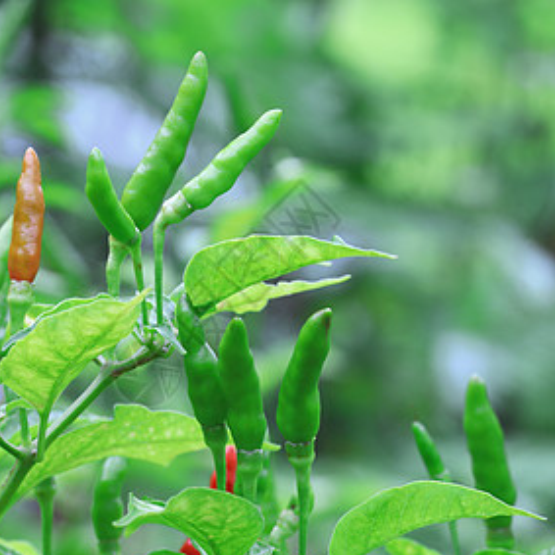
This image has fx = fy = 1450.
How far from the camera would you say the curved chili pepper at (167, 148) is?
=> Approximately 31.5 cm.
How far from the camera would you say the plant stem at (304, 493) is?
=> Approximately 31.8 cm.
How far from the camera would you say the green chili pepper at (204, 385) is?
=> Approximately 31.0 cm.
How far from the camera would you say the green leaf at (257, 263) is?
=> Approximately 30.5 cm.
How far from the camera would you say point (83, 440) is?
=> Approximately 33.3 cm.
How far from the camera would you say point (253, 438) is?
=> Approximately 31.4 cm.
